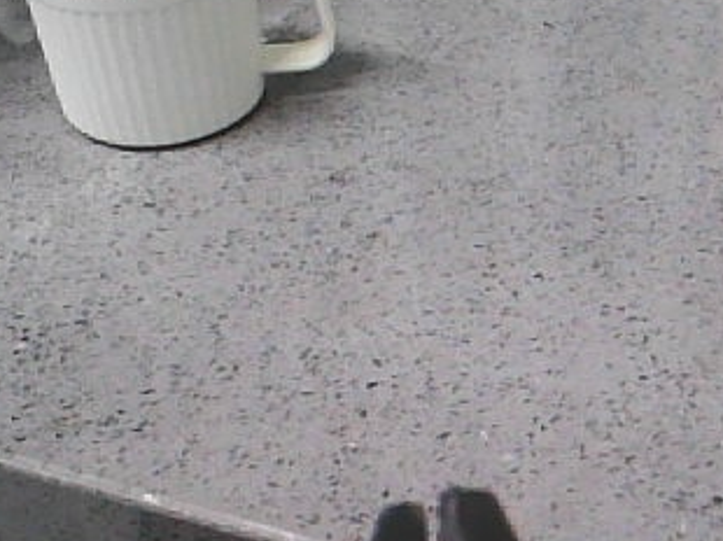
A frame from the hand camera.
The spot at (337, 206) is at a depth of 38.0 cm.
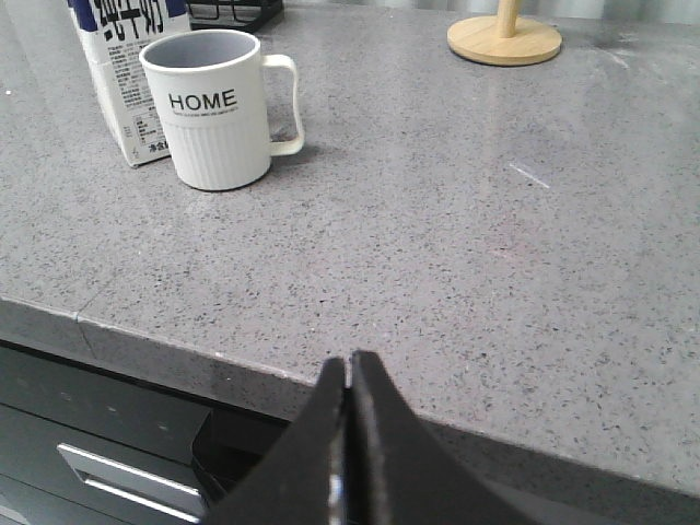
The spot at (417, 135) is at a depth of 46.8 cm.
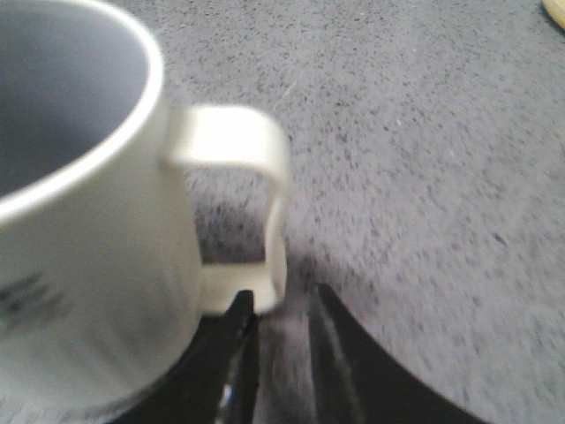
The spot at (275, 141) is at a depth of 9.3 cm.
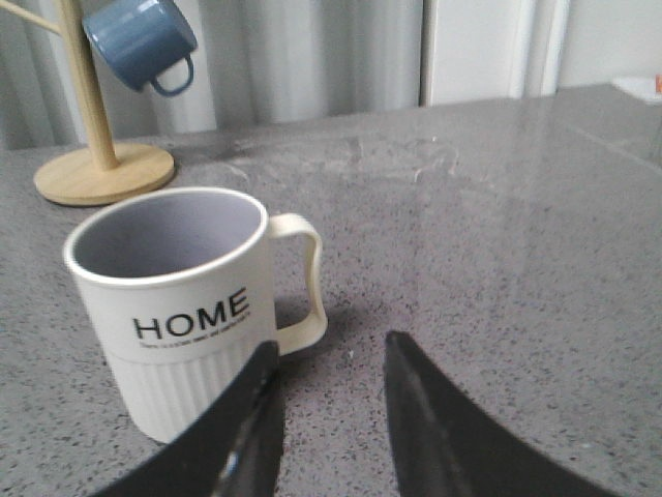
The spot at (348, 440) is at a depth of 23.5 cm.
